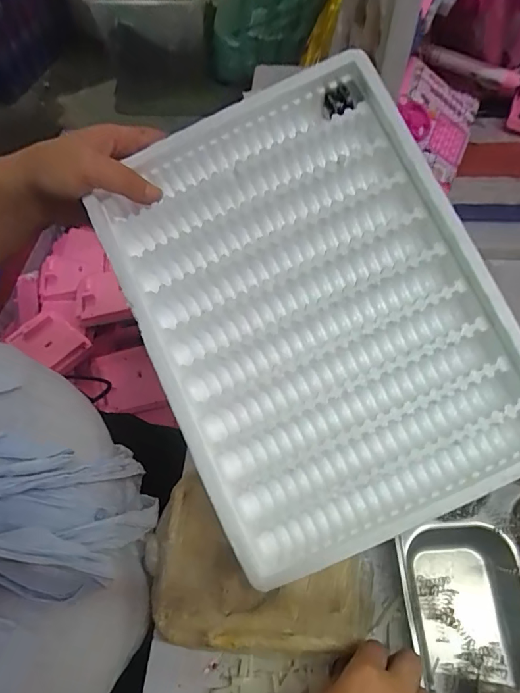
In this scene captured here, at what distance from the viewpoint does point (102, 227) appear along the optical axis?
360 mm

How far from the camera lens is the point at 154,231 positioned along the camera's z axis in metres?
0.387

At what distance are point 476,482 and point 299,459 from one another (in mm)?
126

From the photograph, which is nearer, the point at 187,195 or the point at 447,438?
the point at 447,438

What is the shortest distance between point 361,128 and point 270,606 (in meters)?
0.406

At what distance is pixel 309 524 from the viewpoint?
0.315 meters

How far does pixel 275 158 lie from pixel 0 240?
0.800 ft

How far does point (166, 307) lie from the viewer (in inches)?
14.51

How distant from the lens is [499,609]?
34.7cm

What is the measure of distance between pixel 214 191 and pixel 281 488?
0.818 ft

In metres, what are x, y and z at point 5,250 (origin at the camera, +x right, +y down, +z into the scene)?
(-0.220, -0.079, 0.400)

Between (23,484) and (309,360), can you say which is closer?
(23,484)

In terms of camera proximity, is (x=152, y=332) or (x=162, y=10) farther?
(x=162, y=10)

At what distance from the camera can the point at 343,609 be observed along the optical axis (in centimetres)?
33.7

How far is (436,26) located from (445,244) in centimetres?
45.4

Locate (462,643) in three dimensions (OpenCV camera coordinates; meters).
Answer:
(0.181, 0.265, 0.333)

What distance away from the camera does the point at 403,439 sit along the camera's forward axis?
1.054 ft

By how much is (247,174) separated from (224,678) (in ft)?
1.405

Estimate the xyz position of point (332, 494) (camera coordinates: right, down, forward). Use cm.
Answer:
(5.4, 11.1, 29.8)

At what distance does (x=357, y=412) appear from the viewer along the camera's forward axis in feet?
1.099

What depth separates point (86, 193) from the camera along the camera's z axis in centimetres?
36.4

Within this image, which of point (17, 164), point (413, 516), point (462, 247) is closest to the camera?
point (413, 516)

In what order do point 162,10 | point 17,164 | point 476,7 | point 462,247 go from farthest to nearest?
point 162,10, point 476,7, point 17,164, point 462,247
